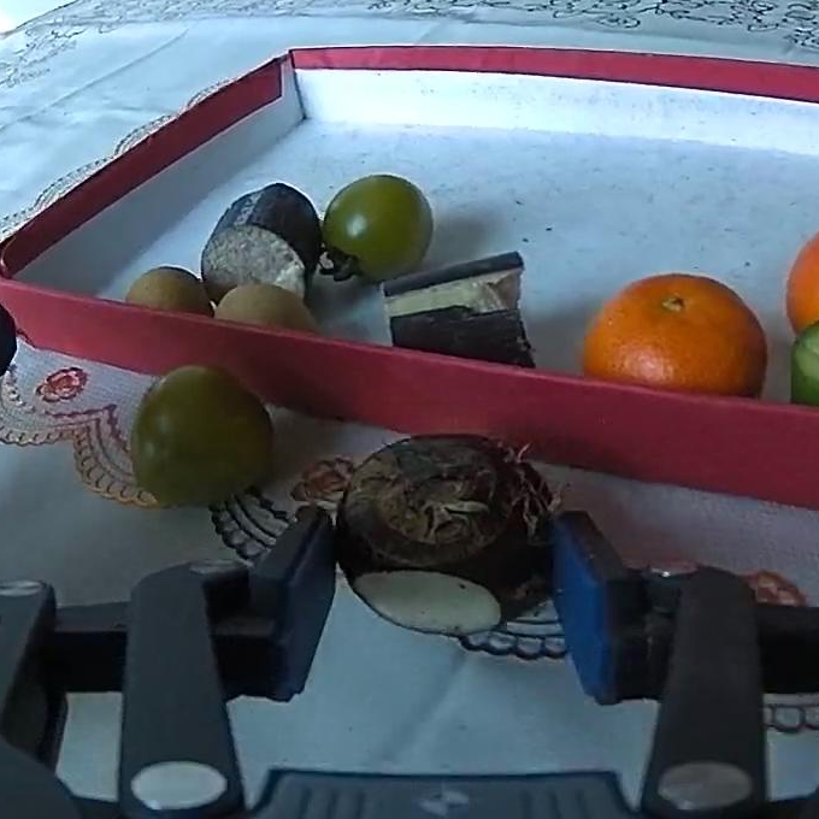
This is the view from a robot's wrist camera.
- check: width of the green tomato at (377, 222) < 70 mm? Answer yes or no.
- yes
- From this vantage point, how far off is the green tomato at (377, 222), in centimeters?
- 26.7 cm
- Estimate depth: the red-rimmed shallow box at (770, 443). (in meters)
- 0.172 m
